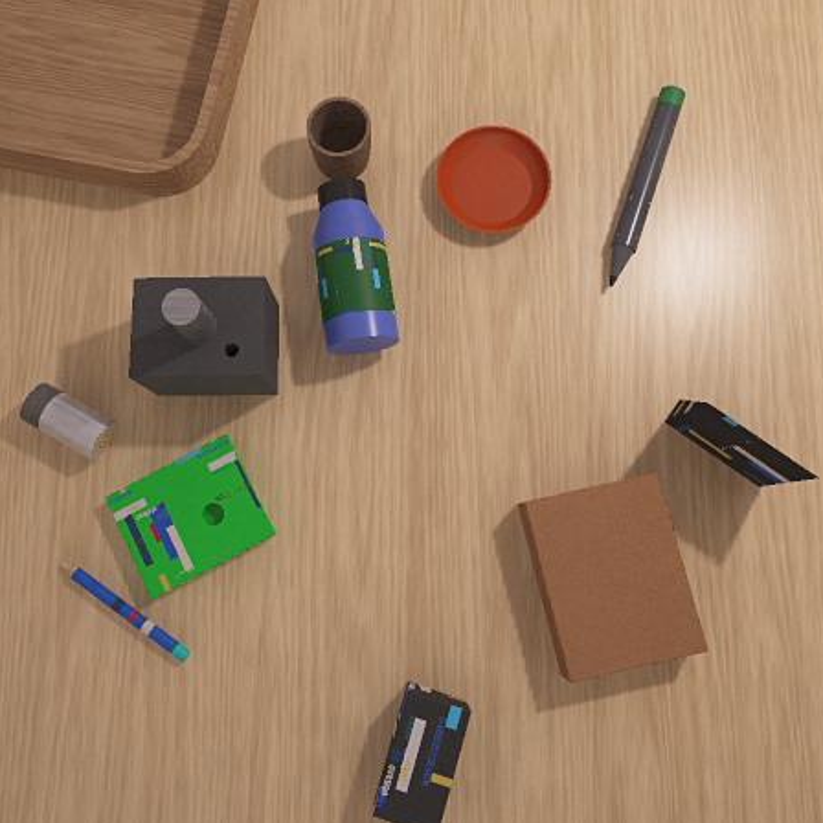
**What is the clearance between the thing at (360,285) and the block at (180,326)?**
26 mm.

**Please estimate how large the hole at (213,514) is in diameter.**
13 mm.

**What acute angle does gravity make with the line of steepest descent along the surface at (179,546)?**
90 deg.

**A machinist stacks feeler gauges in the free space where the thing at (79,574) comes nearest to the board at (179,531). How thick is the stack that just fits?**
11 mm.

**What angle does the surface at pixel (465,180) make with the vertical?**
90 deg.

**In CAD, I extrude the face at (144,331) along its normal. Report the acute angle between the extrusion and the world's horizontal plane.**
90 deg.

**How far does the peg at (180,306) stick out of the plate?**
44 mm.

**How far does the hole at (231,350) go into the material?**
15 mm.

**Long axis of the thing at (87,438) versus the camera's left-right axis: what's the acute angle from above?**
28 deg.

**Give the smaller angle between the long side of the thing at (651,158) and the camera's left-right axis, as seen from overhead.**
71 deg.

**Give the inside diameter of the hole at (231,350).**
8 mm.

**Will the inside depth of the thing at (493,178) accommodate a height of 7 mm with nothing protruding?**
Yep.

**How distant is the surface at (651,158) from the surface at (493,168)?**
97 mm.

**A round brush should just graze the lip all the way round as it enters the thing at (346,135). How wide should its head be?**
34 mm.

